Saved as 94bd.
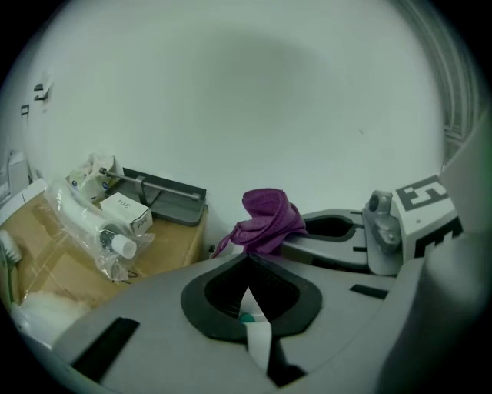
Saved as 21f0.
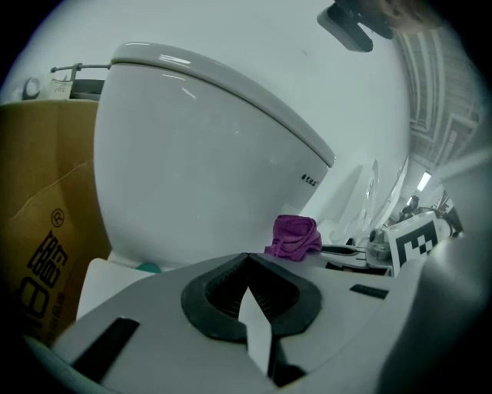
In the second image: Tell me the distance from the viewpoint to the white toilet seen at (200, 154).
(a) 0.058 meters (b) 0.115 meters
b
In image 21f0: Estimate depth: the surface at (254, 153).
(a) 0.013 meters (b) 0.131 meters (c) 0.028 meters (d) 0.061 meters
b
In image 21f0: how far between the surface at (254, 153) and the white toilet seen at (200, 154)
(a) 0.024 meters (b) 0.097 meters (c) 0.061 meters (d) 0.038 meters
c
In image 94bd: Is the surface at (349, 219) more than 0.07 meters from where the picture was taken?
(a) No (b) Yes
b
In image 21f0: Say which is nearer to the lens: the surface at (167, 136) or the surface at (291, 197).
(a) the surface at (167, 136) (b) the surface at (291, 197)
a
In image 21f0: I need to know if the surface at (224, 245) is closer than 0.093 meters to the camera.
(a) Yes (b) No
b
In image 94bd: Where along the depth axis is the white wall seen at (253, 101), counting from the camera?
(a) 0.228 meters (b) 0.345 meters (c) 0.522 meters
a
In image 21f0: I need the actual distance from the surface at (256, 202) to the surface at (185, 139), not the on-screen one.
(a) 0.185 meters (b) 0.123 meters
b
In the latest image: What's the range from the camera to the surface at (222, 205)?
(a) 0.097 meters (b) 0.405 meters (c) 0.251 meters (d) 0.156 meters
d
